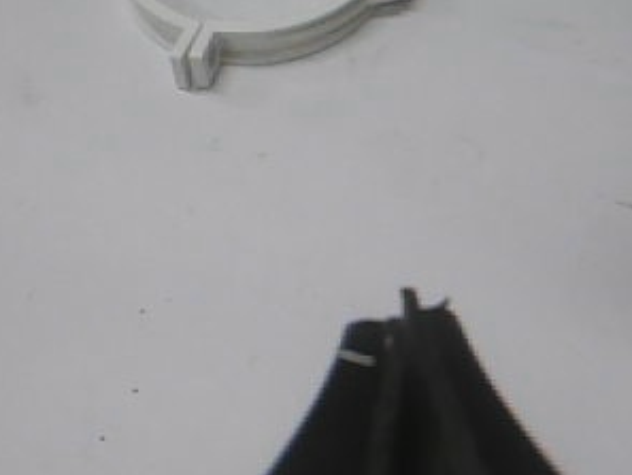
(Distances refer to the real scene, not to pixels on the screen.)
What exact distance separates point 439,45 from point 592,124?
0.242 feet

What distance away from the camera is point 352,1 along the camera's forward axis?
42.9 centimetres

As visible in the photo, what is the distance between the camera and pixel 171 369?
0.367 metres

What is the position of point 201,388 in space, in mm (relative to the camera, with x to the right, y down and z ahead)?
(-38, 50, 363)

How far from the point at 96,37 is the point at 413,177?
0.501 feet

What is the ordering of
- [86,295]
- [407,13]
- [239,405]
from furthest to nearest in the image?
1. [407,13]
2. [86,295]
3. [239,405]

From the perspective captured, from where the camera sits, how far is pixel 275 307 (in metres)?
0.377

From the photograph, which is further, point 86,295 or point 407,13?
point 407,13

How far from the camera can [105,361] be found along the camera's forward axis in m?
0.370

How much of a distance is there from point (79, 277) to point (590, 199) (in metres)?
0.190

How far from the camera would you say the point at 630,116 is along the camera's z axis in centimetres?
41.3

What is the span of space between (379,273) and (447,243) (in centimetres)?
2.8

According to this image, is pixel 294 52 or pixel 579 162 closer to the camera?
pixel 579 162

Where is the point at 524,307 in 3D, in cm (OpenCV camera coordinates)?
(7.4, 2.5, 37.2)

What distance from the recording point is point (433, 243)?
0.387 meters

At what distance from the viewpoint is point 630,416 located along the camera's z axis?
34.9 cm

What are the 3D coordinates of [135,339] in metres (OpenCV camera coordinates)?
(-0.062, 0.034, 0.373)

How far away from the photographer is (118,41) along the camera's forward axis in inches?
17.59

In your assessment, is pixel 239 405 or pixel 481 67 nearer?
pixel 239 405

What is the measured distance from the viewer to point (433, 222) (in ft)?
1.286

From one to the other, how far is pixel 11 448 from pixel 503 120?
0.214 m

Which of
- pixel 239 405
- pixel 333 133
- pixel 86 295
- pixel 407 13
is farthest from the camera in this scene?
pixel 407 13

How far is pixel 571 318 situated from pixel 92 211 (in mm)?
180
